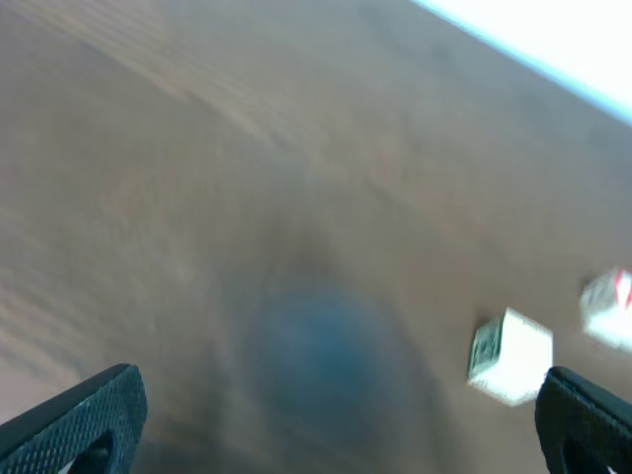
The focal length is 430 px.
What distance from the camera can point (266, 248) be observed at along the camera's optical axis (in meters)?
0.237

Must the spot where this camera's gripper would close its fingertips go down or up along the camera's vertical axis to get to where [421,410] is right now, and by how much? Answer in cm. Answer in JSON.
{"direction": "down", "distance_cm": 5.4}

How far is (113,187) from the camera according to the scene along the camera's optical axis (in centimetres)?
22.7

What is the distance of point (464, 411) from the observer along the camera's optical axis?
0.220m

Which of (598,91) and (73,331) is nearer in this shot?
(73,331)

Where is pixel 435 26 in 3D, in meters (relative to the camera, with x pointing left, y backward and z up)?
(-0.138, -0.488, 0.244)

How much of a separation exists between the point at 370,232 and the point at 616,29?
468 mm

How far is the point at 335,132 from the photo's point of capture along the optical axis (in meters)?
0.314

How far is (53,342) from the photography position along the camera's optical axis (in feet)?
0.582

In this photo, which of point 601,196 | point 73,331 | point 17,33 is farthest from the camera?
point 601,196

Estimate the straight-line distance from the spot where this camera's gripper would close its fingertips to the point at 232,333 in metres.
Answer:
0.117

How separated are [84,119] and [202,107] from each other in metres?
0.069

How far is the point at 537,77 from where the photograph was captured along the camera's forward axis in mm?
512

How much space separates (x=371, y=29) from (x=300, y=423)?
1.251 feet

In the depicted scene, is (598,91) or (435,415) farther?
(598,91)

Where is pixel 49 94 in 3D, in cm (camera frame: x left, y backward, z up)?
(15.0, -24.7, 8.1)

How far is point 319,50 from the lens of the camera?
1.213 ft

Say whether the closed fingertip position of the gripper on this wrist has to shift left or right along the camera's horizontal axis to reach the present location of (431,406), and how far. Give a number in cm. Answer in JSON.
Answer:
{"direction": "right", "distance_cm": 5.5}

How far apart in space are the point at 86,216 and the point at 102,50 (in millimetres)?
132

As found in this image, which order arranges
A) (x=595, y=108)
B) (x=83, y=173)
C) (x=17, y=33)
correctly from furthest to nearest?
(x=595, y=108)
(x=17, y=33)
(x=83, y=173)

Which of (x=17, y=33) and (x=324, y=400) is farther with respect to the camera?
(x=17, y=33)

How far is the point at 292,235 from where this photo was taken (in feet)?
0.814

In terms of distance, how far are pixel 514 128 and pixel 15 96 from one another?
0.402m

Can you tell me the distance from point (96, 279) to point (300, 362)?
0.331ft

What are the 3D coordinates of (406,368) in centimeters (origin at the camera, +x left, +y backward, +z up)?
(-4.8, -22.3, -6.9)

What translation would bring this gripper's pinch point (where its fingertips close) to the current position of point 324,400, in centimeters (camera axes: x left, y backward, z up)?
(0.0, -10.4, -4.3)

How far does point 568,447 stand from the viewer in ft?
0.267
